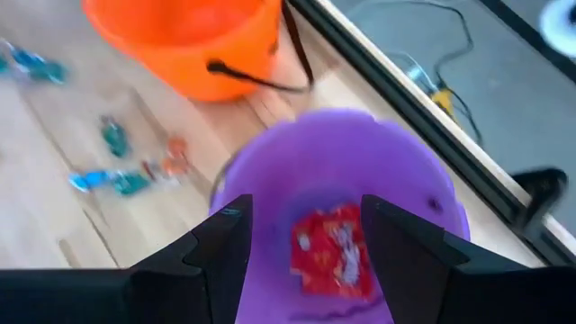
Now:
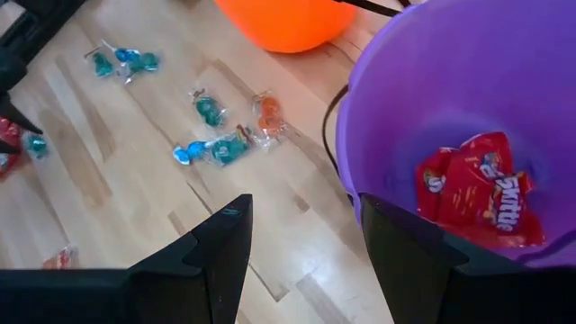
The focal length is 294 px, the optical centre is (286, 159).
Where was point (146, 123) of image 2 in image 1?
[43, 140]
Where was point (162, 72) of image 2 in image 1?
[70, 88]
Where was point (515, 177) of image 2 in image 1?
[357, 248]
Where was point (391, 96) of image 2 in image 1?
[272, 174]
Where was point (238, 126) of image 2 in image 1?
[142, 162]
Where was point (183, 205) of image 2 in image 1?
[75, 232]
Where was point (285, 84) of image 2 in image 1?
[196, 127]
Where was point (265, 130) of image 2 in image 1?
[169, 170]
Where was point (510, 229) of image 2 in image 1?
[351, 286]
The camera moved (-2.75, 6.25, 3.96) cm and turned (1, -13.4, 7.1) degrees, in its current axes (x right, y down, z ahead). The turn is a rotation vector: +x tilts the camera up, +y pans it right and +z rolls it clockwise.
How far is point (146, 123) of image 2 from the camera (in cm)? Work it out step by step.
In image 1: (43, 140)
Lens distortion: small
With the camera's turn undone = (43, 140) rotated by (-1, 13.4, -7.1) degrees = (141, 170)
Shift in y = 170 − 123 = 47 px
Pixels from centre = 170 − 159 = 11 px
Depth = (focal length × move down − pixels from centre × move ahead) ÷ shift = (294 × 6.25 − 11 × 3.96) ÷ 47 = (1837.5 − 43.56) ÷ 47 = 1793.94 ÷ 47 = 38.2 cm
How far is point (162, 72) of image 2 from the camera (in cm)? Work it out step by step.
In image 1: (70, 88)
Lens distortion: small
With the camera's turn undone = (70, 88) rotated by (-1, 13.4, -7.1) degrees = (157, 122)
Shift in y = 122 − 72 = 50 px
Pixels from centre = 122 − 159 = -37 px
Depth = (focal length × move down − pixels from centre × move ahead) ÷ shift = (294 × 6.25 − (-37) × 3.96) ÷ 50 = (1837.5 − (-146.52)) ÷ 50 = 1984.02 ÷ 50 = 39.7 cm
